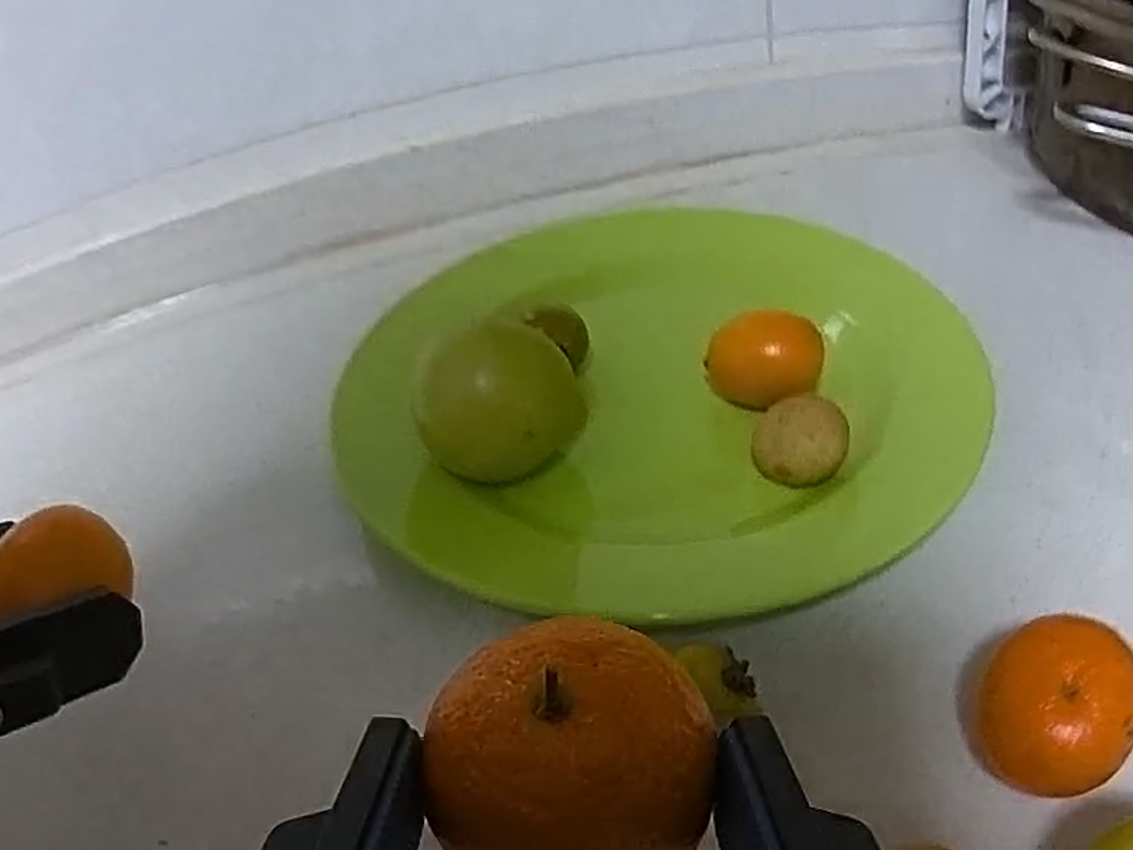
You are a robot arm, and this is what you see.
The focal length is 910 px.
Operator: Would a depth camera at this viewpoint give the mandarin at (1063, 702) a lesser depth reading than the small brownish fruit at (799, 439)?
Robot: yes
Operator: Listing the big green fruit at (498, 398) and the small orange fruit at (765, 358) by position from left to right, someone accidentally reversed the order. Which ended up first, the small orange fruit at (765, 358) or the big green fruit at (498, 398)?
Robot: the small orange fruit
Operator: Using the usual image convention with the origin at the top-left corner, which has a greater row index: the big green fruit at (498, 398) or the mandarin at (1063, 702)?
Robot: the mandarin
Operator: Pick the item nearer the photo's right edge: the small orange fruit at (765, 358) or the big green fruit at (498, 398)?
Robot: the small orange fruit
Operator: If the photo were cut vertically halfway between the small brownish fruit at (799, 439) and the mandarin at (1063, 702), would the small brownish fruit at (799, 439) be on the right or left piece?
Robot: left
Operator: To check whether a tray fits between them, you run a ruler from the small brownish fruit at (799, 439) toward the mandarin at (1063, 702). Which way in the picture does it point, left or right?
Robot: right
